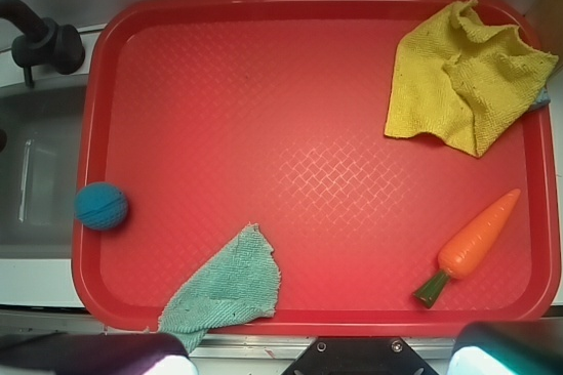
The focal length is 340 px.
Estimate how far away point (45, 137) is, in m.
0.362
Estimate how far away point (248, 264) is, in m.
0.317
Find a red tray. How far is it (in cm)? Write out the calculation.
Location: (308, 166)
Edge pixels: (79, 161), (553, 166)
Apparent size = sqrt((553 - 79)**2 + (166 - 161)**2) = 474 px
Actual size ~ 47.1 cm
Depth = focal length * actual size / apparent size = 340 * 47.1 / 474 = 33.8 cm
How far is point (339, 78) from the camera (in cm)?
34.6
